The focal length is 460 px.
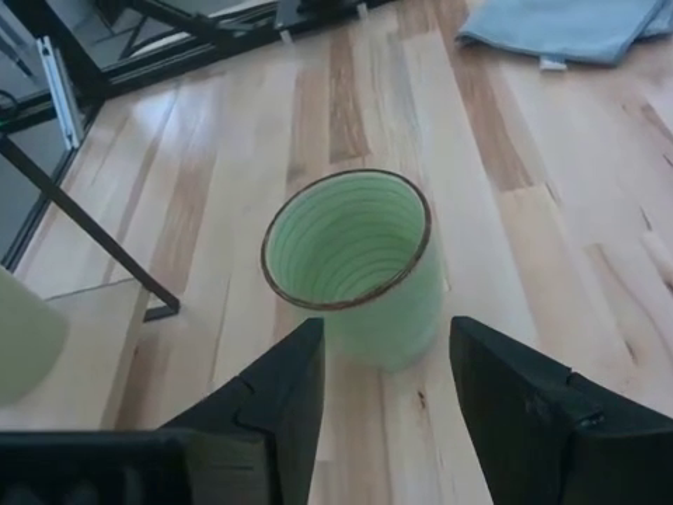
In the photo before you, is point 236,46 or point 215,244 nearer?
point 215,244

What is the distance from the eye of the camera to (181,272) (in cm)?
40.7

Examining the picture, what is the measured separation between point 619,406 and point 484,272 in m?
0.252

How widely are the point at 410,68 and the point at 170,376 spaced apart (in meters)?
0.379

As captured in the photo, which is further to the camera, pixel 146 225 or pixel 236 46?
pixel 236 46

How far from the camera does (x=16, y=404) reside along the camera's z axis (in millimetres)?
307

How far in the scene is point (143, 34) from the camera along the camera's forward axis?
2.494ft

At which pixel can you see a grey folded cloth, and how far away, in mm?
(567, 30), 415 mm

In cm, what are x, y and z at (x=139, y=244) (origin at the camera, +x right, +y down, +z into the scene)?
(-19.4, -0.8, 45.2)

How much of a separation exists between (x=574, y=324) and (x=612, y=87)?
224 millimetres

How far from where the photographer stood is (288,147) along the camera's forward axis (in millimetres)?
468

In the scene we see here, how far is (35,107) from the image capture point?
71.8cm

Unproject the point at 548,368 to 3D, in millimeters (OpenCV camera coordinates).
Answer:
(36, 19, 76)

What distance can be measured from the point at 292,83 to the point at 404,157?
0.714ft

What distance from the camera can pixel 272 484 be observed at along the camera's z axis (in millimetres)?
61

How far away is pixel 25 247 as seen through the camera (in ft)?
1.711

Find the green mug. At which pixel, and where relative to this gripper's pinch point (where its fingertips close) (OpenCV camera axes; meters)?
[349,267], offset (-0.003, -0.009, 0.186)

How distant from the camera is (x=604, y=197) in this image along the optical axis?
12.23 inches

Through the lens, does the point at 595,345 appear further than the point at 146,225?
No
